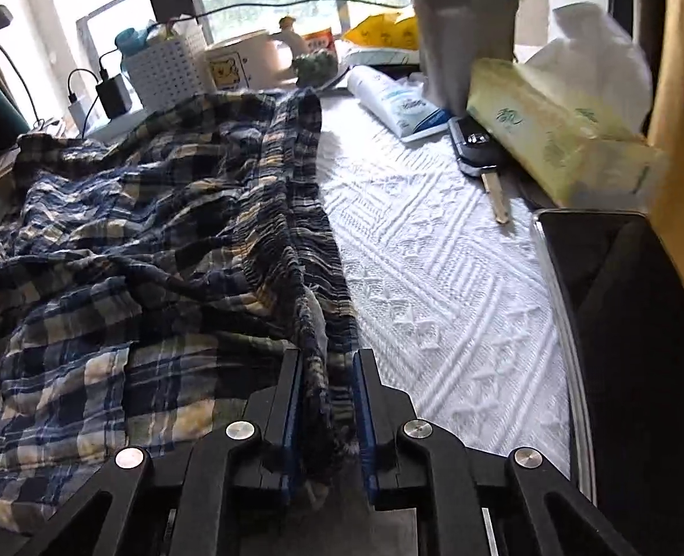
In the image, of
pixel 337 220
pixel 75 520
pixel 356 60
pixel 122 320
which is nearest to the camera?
pixel 75 520

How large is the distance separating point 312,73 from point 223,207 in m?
0.241

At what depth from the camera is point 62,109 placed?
147.3 centimetres

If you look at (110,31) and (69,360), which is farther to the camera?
(110,31)

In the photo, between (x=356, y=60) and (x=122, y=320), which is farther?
(x=356, y=60)

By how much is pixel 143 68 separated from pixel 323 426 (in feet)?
1.521

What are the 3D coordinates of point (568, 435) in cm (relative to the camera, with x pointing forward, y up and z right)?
(10.5, -5.9, 8.5)

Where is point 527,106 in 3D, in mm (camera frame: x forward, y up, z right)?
(163, 94, 104)

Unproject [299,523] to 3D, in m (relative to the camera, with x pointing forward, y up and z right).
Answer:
(0.101, -0.084, -0.014)

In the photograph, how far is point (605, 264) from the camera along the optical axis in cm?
12.8

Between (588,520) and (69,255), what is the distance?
26.8 centimetres

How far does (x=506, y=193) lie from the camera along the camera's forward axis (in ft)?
0.638

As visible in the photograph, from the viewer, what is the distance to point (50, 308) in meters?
0.159

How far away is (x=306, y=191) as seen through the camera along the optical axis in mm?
210

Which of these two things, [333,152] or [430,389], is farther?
[333,152]

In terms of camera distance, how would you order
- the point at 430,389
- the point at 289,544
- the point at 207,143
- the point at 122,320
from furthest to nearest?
1. the point at 207,143
2. the point at 122,320
3. the point at 430,389
4. the point at 289,544

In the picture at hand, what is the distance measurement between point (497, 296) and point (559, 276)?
0.032m

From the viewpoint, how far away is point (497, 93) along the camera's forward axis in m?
0.186

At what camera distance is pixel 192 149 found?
0.261m

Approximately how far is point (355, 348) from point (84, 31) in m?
2.435

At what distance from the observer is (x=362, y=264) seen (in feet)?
0.585

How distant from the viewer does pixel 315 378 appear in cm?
11.1

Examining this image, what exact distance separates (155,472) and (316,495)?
5.8 centimetres
